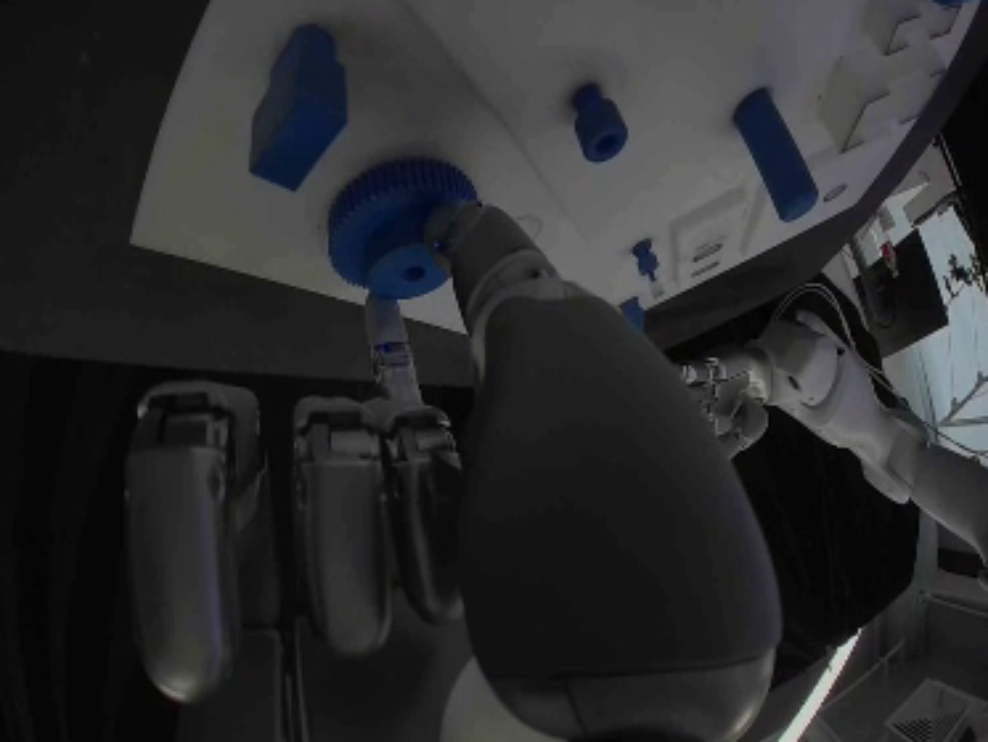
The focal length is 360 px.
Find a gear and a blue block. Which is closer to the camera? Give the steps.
Gear: at (380, 215), depth ≈ 11.5 cm
Blue block: at (300, 109), depth ≈ 5.6 cm
Compare the depths: 5.6 < 11.5
Answer: blue block
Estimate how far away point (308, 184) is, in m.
0.106
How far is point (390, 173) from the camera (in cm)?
10.8
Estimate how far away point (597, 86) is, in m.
0.084
